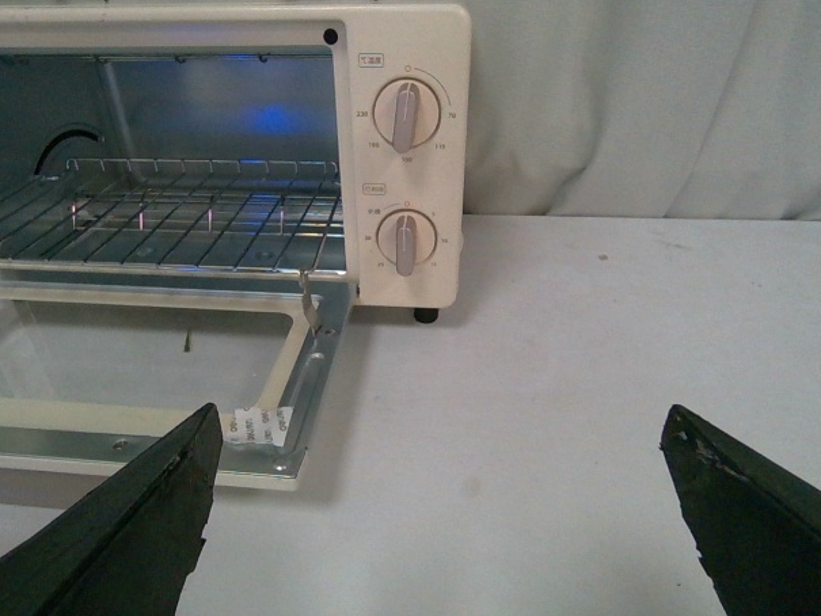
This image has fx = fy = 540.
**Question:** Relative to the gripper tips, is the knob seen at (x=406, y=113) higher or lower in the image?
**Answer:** In the image, the knob seen at (x=406, y=113) appears higher than the gripper tips.

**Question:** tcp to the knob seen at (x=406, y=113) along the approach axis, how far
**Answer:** The knob seen at (x=406, y=113): 22 centimetres.

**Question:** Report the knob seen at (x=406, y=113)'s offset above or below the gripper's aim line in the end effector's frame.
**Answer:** 1 centimetre up.

